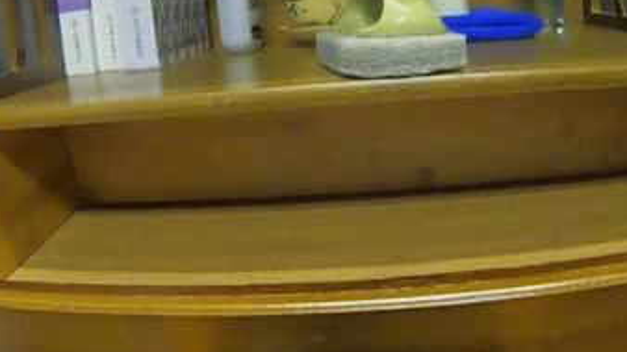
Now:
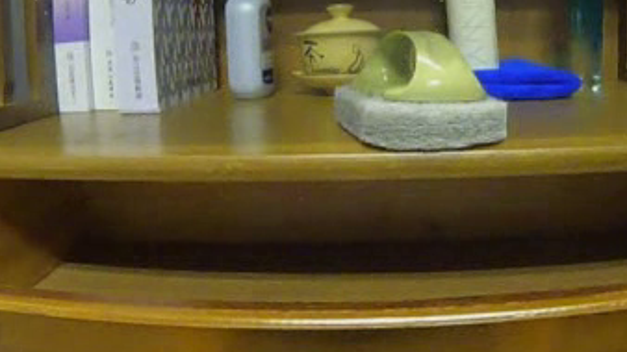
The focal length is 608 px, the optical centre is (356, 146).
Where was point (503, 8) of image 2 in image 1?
out of view
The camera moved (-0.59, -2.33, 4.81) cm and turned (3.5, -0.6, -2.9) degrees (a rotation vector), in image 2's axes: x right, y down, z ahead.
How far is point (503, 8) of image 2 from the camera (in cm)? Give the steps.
Same point in image 1: out of view, so can't triangulate
Depth by eye ≈ 60.3 cm
